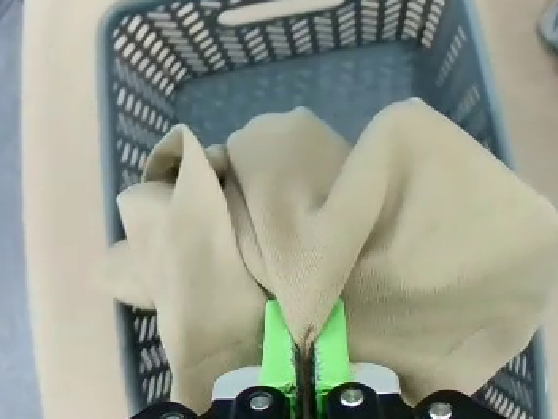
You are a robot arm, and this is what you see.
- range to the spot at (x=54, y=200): 18 inches
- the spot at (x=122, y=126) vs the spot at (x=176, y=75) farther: the spot at (x=176, y=75)
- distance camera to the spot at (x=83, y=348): 17 inches
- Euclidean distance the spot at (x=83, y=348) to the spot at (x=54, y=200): 5 inches
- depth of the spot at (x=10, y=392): 52 inches
